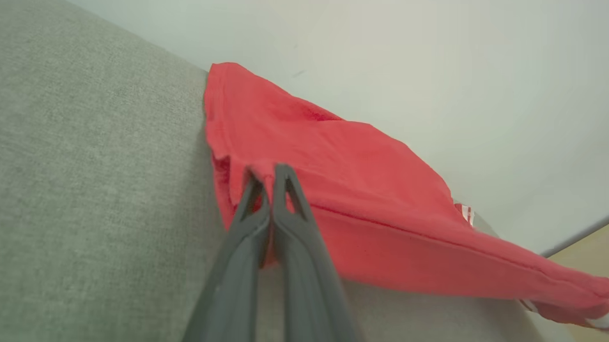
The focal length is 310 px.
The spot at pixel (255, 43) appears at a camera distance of 44.7 centimetres.
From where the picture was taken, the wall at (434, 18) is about 48.7 centimetres away.
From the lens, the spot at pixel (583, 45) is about 59.1 centimetres away.
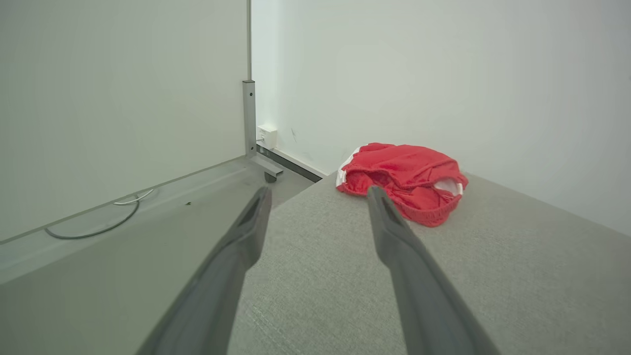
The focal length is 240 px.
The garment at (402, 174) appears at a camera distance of 38.6 centimetres.
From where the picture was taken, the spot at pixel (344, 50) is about 73.0 centimetres away.
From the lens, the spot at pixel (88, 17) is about 47.1 centimetres away.
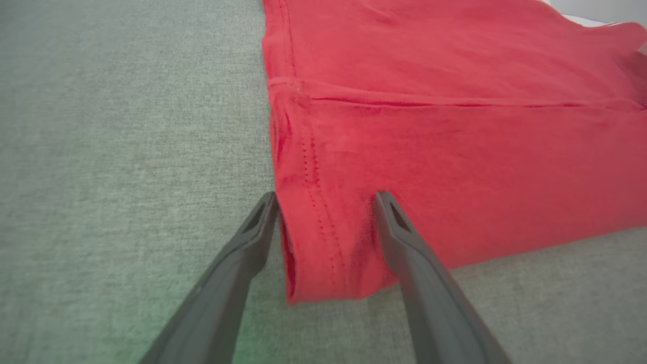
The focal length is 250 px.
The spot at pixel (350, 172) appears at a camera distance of 11.0 centimetres.
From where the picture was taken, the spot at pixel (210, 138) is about 11.0 centimetres away.
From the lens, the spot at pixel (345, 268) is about 9.1 centimetres away.
